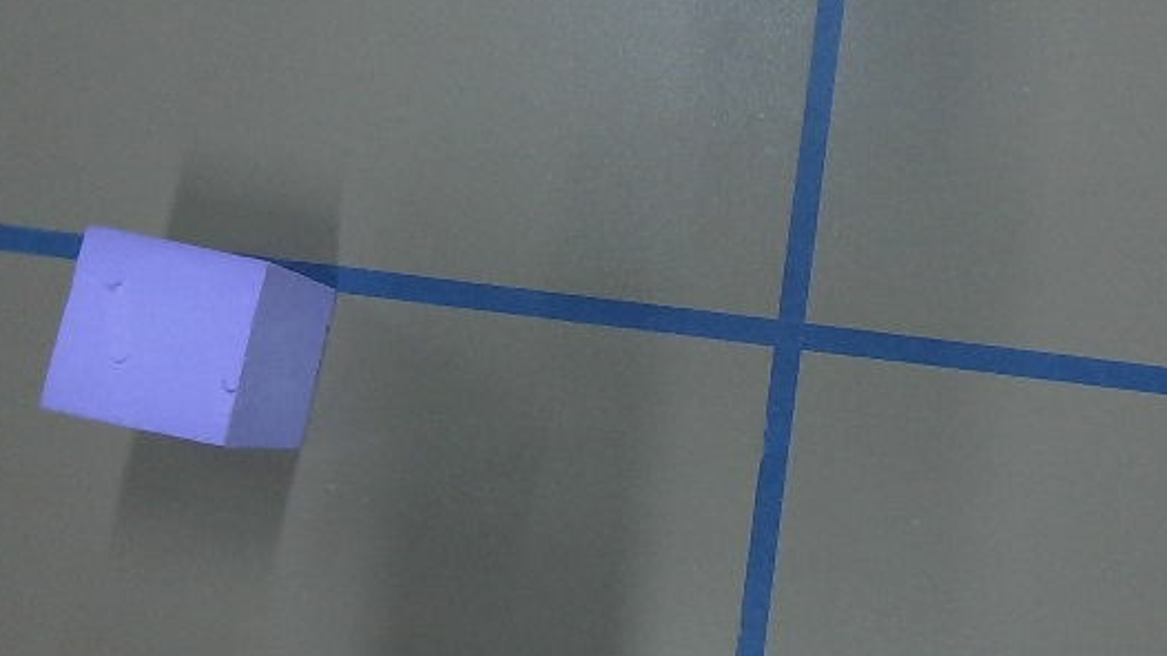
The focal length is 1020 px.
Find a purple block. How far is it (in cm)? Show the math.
Location: (193, 344)
Endpoints: (169, 433), (210, 252)
Apparent span = sqrt((210 - 169)**2 + (433 - 252)**2) = 186 px
Physical span ~ 5.8 cm
Distance from the camera = focal length * physical span / apparent span = 1020 * 5.8 / 186 = 31.8 cm
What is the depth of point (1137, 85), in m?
0.389
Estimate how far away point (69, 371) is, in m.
0.322
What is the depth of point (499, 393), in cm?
37.9
